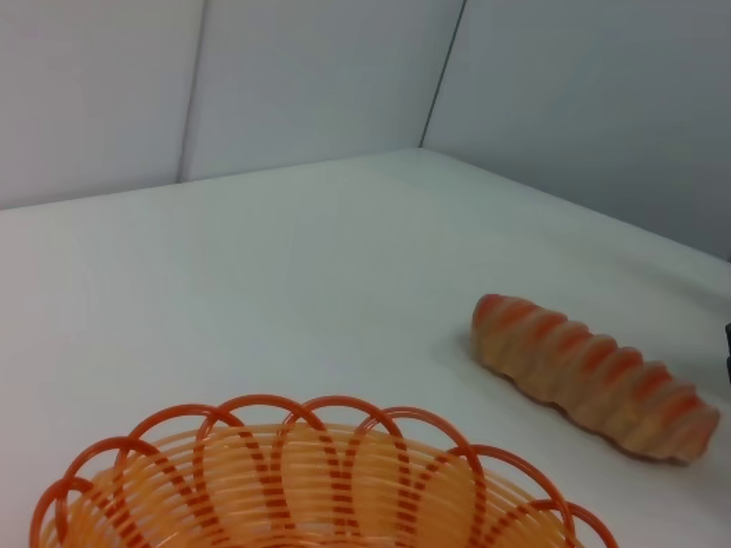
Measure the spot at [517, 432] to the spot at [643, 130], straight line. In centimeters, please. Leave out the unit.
56.5

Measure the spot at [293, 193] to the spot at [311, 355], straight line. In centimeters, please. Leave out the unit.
27.2

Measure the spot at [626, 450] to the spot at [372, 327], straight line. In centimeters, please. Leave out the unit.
15.3

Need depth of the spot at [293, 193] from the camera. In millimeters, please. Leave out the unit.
694

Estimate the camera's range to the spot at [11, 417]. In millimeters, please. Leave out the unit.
334

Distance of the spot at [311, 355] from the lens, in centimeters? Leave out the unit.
44.7

